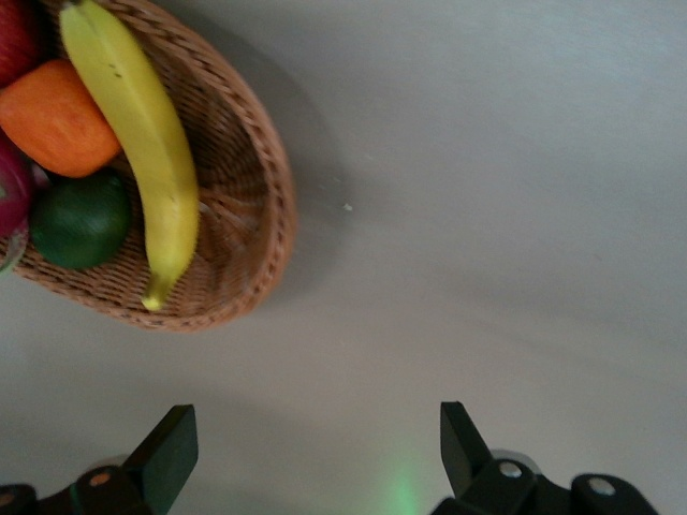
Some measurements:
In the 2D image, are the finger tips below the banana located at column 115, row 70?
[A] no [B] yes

[B]

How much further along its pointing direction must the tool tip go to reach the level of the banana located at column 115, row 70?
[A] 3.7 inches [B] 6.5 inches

[A]

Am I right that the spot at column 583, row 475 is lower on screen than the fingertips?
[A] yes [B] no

[A]

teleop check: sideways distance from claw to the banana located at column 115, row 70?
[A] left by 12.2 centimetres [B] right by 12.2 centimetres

[A]

